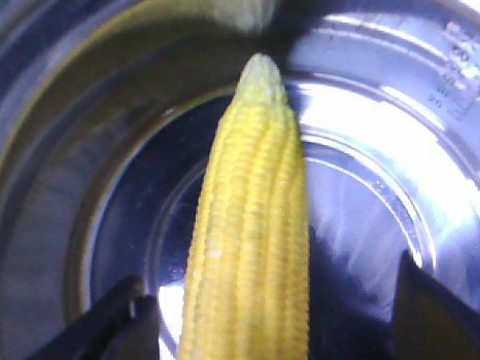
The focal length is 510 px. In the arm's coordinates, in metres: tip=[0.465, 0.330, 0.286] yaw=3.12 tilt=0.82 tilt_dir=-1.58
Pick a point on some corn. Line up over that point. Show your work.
Corn: pixel (244, 286)
Going straight down, the gripper lands at: (277, 337)
Gap right in the picture ≈ -0.010 m
Gap up in the picture ≈ 0.015 m
Picture right, in the arm's axes = (cos(yaw), sin(yaw)) = (cos(3.12), sin(3.12)) = (-1.000, 0.022)
Picture up, in the arm's axes = (-sin(yaw), cos(yaw)) = (-0.022, -1.000)
Move = gap right × picture right + gap up × picture up = -0.010 × (-1.000, 0.022) + 0.015 × (-0.022, -1.000) = (0.010, -0.015) m
Goal = tip + move = (0.465, 0.330) + (0.010, -0.015) = (0.475, 0.315) m
Distance to move = √(0.010² + (-0.015)²) = 0.018 m
Already lined up (within 0.02 m)? 0.018 < 0.02, so yes
